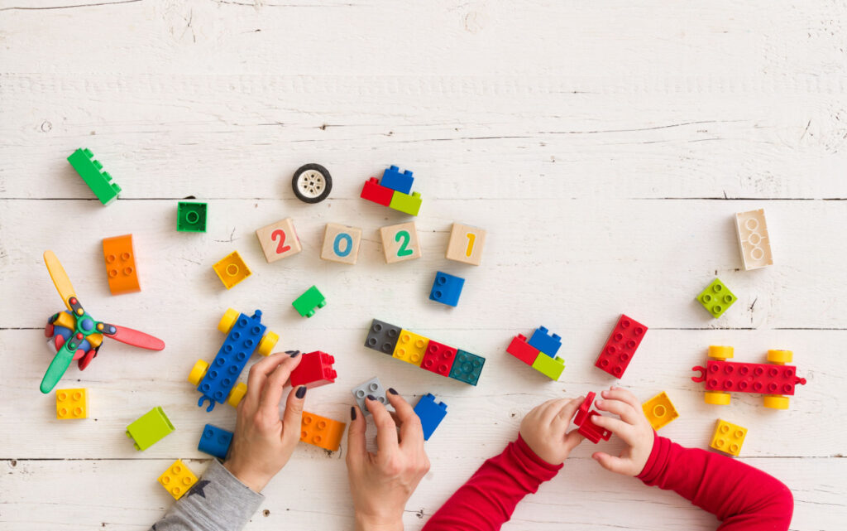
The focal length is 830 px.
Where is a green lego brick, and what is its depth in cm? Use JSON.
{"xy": [94, 176], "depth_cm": 84.0}
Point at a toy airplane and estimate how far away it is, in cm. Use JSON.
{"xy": [79, 330], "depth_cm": 81.9}
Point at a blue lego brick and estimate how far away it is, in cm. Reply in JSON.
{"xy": [232, 359], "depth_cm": 85.3}
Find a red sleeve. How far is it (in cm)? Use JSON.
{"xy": [493, 491], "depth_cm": 85.1}
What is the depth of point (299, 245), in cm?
85.4
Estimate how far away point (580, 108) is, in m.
0.86
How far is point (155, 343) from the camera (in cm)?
84.7
